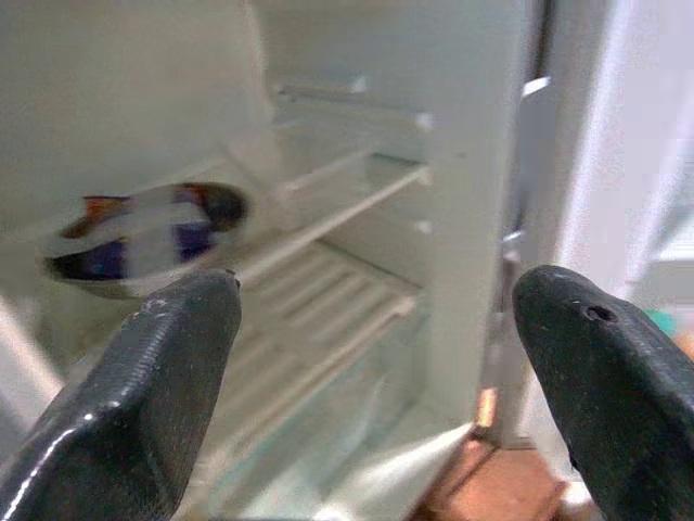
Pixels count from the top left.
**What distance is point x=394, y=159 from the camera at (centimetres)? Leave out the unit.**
48.7

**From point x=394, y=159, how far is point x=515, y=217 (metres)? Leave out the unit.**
0.144

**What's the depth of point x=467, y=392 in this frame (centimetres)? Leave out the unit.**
62.1

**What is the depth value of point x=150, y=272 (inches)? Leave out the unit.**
11.5

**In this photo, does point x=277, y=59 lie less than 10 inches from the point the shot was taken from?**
no

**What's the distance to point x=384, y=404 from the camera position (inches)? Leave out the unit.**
24.9

